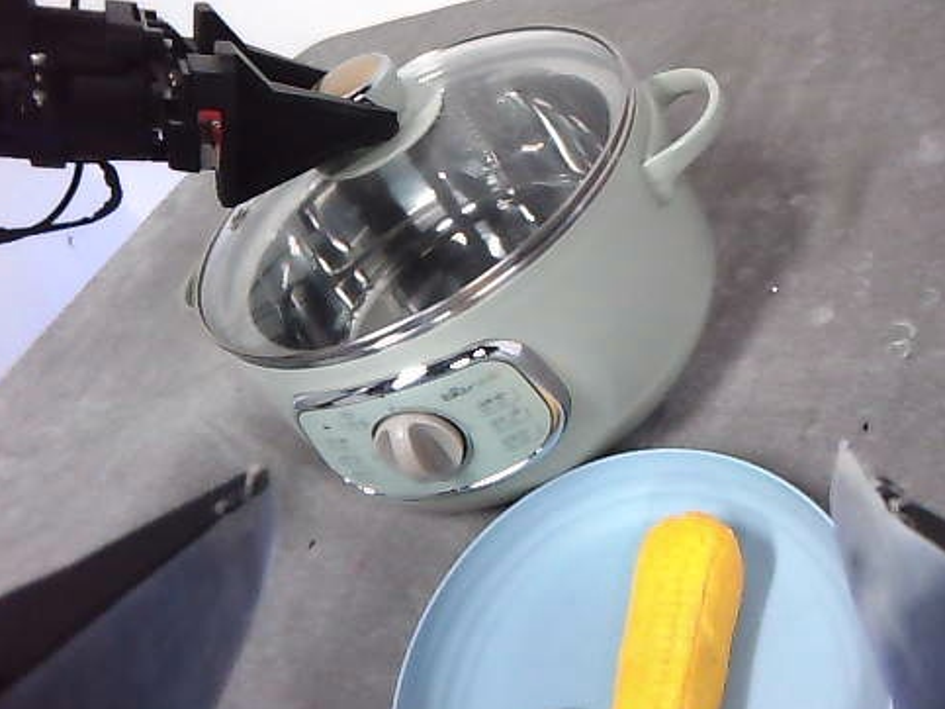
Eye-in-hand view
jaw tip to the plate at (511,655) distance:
274 millimetres.
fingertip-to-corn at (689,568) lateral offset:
49 millimetres right.
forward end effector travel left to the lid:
387 millimetres.
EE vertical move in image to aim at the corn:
Down.
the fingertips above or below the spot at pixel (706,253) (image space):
Below.
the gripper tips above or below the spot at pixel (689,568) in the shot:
Above.
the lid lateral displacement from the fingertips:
112 millimetres left.
